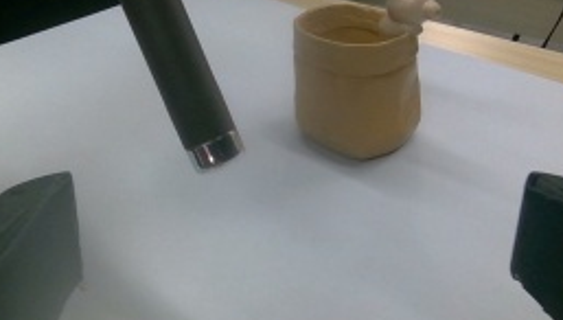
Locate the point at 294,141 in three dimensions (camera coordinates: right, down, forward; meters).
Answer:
(0.009, -0.013, 0.333)

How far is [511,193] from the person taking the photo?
0.282 metres

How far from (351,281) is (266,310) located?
0.045 meters

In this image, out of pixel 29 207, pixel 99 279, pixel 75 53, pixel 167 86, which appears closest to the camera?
pixel 29 207

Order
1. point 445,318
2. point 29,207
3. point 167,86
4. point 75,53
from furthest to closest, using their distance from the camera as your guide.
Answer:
point 75,53, point 445,318, point 167,86, point 29,207

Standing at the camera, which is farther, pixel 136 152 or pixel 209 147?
pixel 136 152

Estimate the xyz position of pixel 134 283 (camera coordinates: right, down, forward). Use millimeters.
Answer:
(-75, 63, 240)

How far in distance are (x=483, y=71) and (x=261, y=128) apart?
0.638 feet

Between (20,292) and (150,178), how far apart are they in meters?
0.244

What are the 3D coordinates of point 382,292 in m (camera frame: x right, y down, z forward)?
(0.048, 0.064, 0.231)

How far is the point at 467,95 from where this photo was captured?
0.371 meters

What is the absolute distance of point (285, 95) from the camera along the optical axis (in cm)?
38.4

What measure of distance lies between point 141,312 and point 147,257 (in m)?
0.035

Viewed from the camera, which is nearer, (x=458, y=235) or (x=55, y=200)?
(x=55, y=200)

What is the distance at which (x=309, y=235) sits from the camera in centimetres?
26.2

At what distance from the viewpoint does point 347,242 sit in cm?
25.7

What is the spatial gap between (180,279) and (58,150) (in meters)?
0.163

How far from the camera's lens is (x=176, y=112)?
0.152 m

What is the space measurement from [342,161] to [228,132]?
0.170m

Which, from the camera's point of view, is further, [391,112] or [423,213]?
[391,112]

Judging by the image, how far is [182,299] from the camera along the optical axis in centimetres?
23.2

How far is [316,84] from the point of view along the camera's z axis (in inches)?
11.73

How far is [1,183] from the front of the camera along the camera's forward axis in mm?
310
